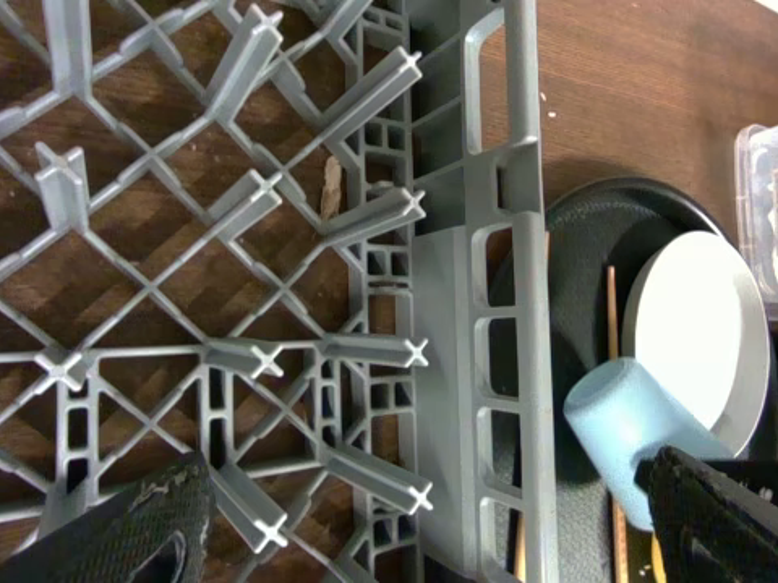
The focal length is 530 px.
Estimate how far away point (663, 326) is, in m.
0.417
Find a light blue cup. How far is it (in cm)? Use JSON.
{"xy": [626, 418], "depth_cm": 30.9}
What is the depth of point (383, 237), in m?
0.283
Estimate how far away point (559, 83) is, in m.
0.378
